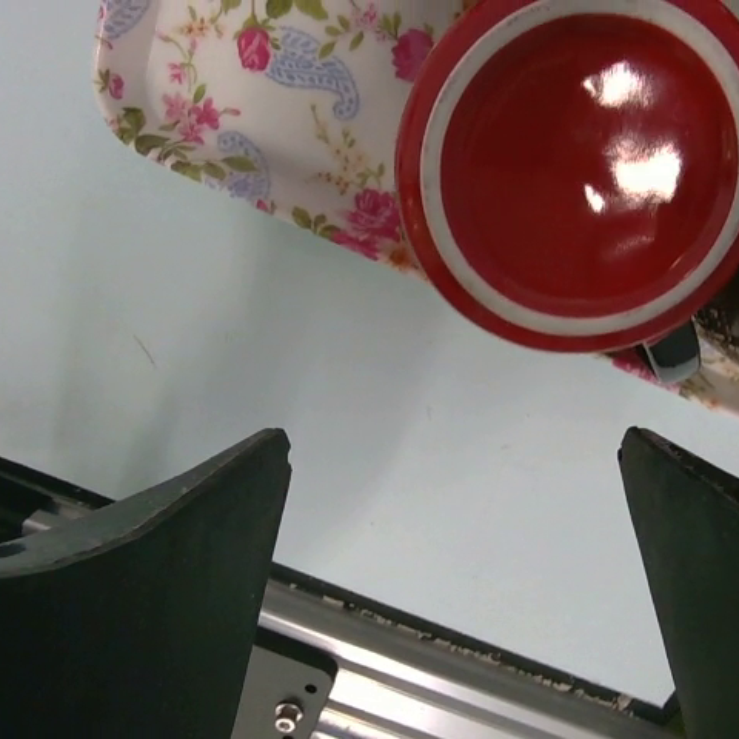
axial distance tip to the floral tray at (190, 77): 5 inches
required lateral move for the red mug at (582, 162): right
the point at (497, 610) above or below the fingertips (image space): below
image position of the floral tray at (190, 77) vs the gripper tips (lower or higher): higher
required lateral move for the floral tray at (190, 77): left
